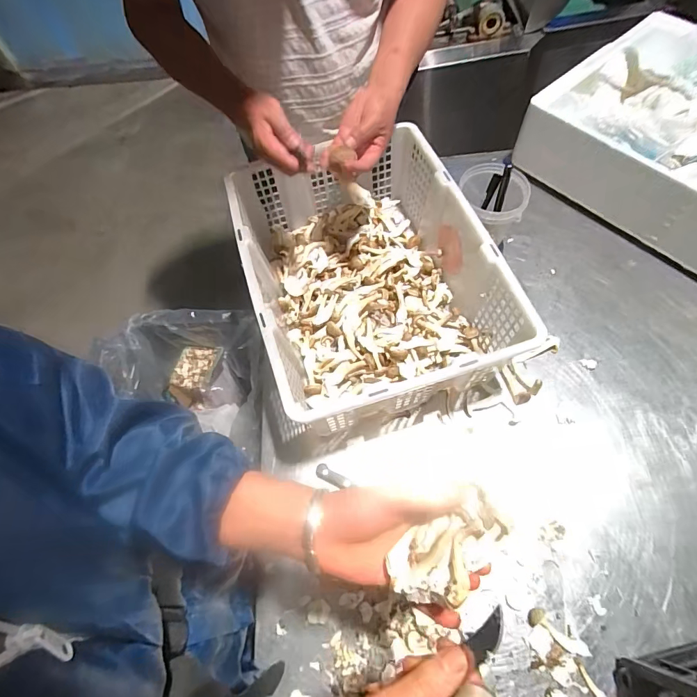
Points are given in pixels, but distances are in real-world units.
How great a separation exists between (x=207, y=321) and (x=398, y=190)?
56.6 centimetres

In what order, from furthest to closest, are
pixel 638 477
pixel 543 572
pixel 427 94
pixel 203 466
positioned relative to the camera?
pixel 427 94 > pixel 638 477 > pixel 543 572 > pixel 203 466

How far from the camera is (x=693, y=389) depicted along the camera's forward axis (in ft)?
2.196

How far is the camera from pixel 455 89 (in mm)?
1299

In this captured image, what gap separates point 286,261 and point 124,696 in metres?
0.670

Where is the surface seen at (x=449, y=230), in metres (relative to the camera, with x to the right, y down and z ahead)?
(0.184, -0.216, 0.734)

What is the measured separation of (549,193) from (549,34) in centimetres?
75.5

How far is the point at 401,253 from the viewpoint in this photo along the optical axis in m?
0.758

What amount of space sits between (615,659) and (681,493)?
0.838 feet

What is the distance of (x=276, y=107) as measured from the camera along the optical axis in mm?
568

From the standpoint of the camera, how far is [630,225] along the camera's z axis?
2.554ft

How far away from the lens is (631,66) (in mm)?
840

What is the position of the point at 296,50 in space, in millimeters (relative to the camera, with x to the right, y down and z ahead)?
(-85, -491, 660)

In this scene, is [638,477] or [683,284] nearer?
[638,477]

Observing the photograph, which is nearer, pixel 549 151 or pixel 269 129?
pixel 269 129

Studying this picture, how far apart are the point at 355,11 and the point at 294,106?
0.176 metres

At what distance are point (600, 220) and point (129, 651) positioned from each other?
982 mm

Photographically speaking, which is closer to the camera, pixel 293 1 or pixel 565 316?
pixel 293 1

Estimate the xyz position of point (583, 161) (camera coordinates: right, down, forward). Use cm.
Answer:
(46.5, -37.0, 79.3)

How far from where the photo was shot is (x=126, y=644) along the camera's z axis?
23.5cm

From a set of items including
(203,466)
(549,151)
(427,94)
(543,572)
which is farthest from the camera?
(427,94)

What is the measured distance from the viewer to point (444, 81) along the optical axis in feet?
4.137

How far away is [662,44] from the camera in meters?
0.940
